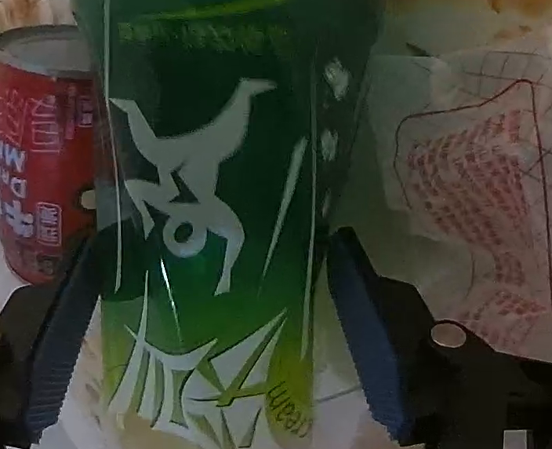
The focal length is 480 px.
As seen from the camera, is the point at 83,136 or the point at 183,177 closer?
the point at 183,177

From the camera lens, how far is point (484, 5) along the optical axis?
10.9 cm

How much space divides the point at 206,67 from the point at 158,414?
8.6 cm

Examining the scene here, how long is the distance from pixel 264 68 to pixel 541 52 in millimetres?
74

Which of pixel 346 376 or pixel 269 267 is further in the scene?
pixel 346 376

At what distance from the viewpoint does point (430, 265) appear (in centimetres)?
14.3

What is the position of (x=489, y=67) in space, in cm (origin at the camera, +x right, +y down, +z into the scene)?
(5.7, -3.8, 11.3)

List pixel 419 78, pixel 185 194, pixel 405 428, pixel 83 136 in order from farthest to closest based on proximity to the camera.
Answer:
pixel 83 136, pixel 419 78, pixel 185 194, pixel 405 428

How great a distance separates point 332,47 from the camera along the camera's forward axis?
0.297 feet

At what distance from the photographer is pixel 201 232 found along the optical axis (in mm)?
98

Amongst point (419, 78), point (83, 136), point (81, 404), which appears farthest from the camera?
point (81, 404)

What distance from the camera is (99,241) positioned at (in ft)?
0.36

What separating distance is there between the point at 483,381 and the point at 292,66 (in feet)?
0.22

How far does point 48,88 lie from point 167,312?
0.289 ft

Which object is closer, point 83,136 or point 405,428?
point 405,428

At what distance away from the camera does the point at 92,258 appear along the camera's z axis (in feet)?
0.35

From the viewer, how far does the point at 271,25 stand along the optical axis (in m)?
0.08

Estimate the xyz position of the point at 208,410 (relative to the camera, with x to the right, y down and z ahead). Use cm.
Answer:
(-1.5, 4.7, 11.3)

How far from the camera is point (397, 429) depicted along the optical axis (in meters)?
0.08

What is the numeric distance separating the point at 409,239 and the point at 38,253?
0.431 feet

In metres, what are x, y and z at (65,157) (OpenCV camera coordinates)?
(-0.071, -0.021, 0.152)

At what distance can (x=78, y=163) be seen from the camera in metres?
0.15
